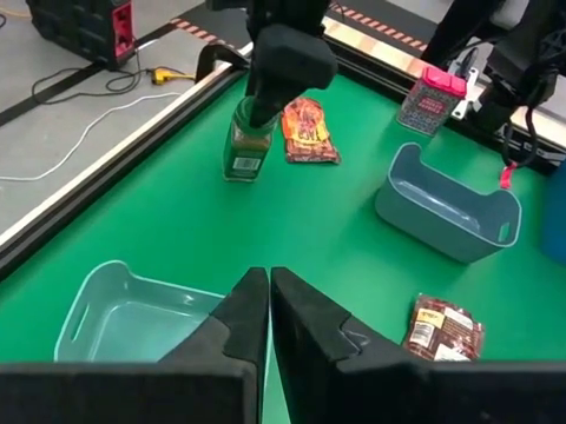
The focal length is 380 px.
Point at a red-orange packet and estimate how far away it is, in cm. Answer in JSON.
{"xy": [310, 147], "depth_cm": 52.6}
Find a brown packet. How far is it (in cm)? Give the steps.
Position in the image: (445, 335)
Endpoints: (410, 322), (482, 343)
Span in the image = sqrt((482 - 410)^2 + (343 - 322)^2) = 75 px
Physical span: about 7.1 cm
Depth = focal length * physical span / span in the image = 380 * 7.1 / 75 = 36.0 cm
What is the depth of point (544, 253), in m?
0.493
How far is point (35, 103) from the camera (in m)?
1.692
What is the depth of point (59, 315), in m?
0.347
